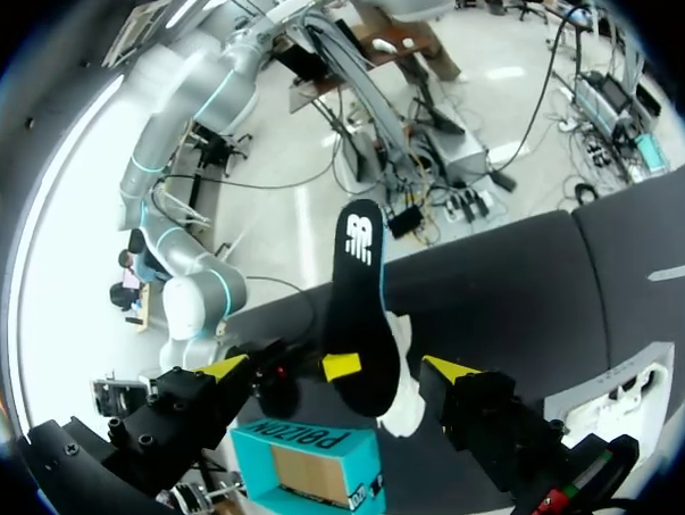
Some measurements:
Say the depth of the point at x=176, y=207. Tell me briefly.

Around 2.56 metres.

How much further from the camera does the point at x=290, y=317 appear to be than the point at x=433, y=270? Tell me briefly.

Estimated 0.18 metres.

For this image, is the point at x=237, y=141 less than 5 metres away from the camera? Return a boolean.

True

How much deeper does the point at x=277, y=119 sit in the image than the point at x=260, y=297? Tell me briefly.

Approximately 0.70 metres.

